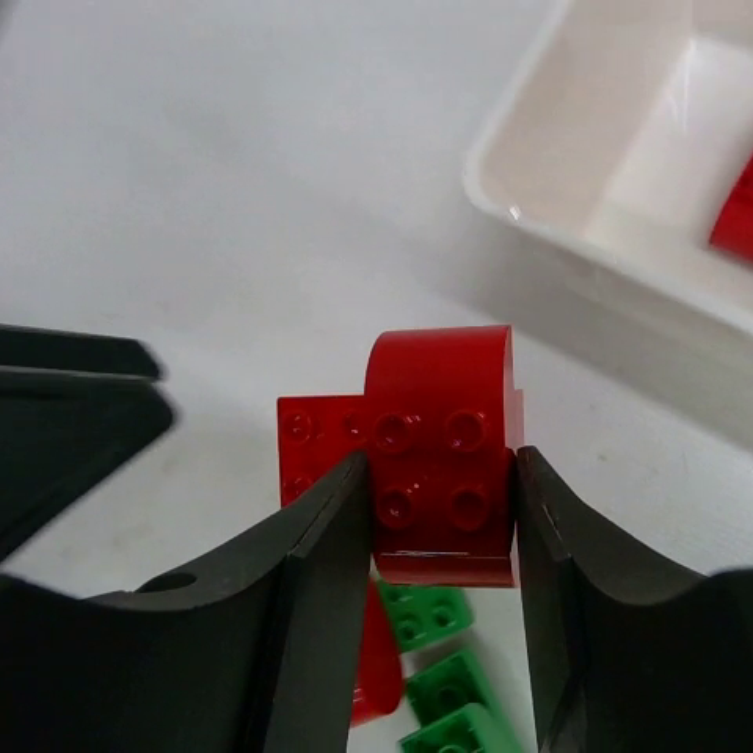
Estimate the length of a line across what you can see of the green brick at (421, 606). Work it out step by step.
Real size: about 3.3 cm
Opposite edges: (389, 618), (463, 593)
Size in the image = sqrt((463 - 389)^2 + (618 - 593)^2) = 78 px
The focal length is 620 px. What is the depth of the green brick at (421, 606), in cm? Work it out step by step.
Distance from the camera = focal length * real size / size in the image = 620 * 3.3 / 78 = 26.2 cm
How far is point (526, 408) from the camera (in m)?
0.260
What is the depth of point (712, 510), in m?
0.232
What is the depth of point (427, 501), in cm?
13.1
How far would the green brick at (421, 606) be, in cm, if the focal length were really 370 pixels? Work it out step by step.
Distance from the camera = focal length * real size / size in the image = 370 * 3.3 / 78 = 15.7 cm
